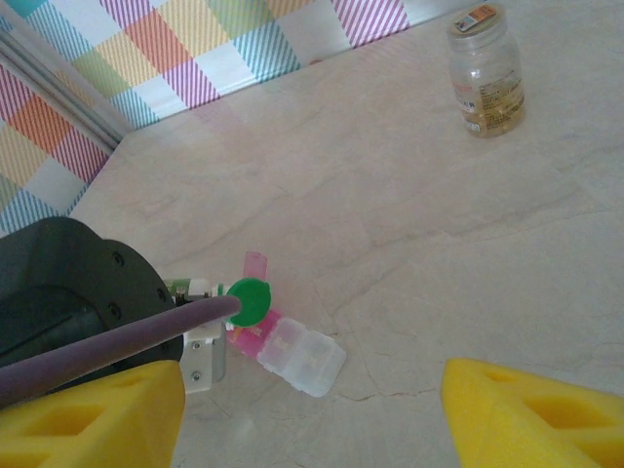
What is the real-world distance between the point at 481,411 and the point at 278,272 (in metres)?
0.29

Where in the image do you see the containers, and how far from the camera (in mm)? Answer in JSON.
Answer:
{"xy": [293, 354], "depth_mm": 279}

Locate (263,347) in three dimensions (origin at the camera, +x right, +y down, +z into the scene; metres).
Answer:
(-0.033, 0.084, 0.288)

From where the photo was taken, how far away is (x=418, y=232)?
1.020ft

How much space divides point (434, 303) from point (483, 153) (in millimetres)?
144

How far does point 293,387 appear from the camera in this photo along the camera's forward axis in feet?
0.93

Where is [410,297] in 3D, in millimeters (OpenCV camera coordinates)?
(76, 46, 281)

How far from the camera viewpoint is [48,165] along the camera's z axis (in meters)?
0.77

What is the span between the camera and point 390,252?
314 mm

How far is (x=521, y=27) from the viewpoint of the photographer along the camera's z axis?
393 mm

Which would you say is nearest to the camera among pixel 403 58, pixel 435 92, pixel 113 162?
pixel 435 92

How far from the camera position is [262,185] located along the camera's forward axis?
0.46m

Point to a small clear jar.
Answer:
(485, 73)

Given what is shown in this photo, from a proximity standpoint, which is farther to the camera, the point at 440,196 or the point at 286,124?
the point at 286,124

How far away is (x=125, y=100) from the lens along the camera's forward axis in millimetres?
771

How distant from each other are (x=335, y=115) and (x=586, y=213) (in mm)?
296

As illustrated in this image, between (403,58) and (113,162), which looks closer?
(403,58)

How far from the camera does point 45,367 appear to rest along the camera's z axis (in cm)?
7.5

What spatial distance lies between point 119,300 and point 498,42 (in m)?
0.30
